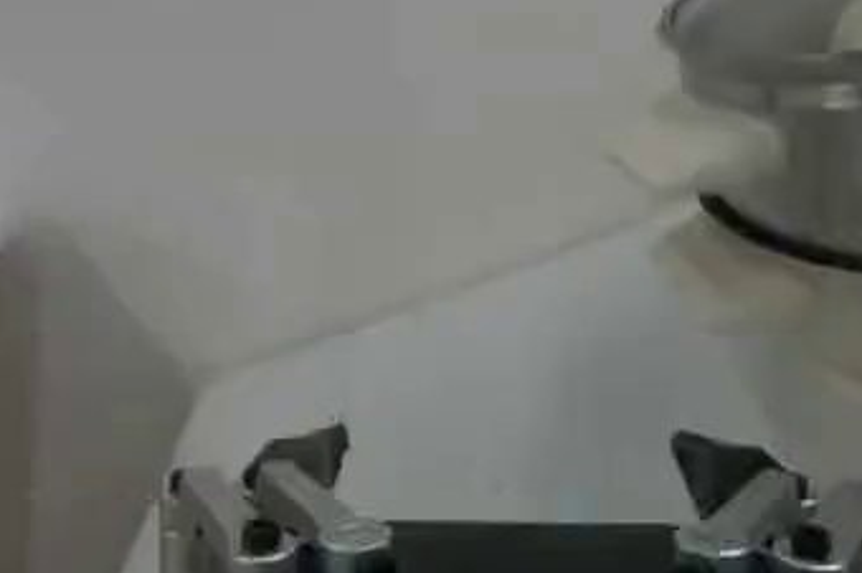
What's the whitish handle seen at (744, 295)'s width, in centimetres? 3 cm.
